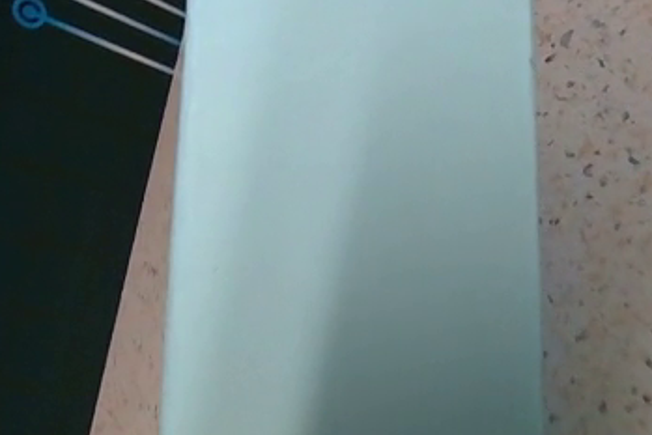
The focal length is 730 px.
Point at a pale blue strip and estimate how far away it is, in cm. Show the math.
Pixel: (357, 243)
Edges: (170, 261), (538, 261)
Size in pixels = 538 − 170 = 368 px
True size ≈ 3.7 cm
Depth = focal length × true size / size in pixels = 730 × 3.7 / 368 = 7.3 cm
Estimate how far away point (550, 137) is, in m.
0.21
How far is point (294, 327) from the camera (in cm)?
7.2
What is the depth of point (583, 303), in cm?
18.5
